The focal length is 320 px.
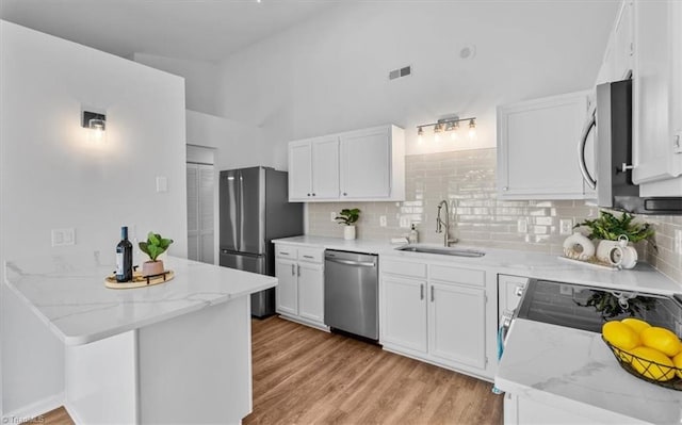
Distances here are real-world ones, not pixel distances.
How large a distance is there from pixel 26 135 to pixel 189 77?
329 cm

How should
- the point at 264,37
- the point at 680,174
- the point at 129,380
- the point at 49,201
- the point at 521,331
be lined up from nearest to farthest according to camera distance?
the point at 680,174
the point at 521,331
the point at 129,380
the point at 49,201
the point at 264,37

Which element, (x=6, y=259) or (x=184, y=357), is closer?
(x=184, y=357)

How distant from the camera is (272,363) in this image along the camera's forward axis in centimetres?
276

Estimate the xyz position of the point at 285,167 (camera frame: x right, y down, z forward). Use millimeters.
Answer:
(-833, -666, 4715)

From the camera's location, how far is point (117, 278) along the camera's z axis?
1.70m

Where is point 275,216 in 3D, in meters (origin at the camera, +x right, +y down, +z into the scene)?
(-0.82, 0.05, 3.97)

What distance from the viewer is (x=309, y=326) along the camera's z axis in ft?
11.7

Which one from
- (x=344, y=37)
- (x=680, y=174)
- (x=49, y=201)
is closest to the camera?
(x=680, y=174)

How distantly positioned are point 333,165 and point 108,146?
2.10 m

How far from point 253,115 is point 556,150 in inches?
162

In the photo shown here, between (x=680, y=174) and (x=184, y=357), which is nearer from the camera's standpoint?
(x=680, y=174)

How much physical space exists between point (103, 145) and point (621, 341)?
125 inches

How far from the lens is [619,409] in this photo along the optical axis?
69 cm

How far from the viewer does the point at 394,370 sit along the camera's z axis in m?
2.64

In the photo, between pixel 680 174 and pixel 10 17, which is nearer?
pixel 680 174

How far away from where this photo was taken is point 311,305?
350 centimetres

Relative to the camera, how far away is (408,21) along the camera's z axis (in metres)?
3.47

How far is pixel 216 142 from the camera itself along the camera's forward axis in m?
4.29

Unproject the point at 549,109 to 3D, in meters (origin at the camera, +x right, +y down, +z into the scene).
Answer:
(1.59, -0.79, 2.42)

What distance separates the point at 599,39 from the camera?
2541 mm

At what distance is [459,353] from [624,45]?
7.31 feet

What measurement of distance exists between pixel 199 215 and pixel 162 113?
1944 millimetres
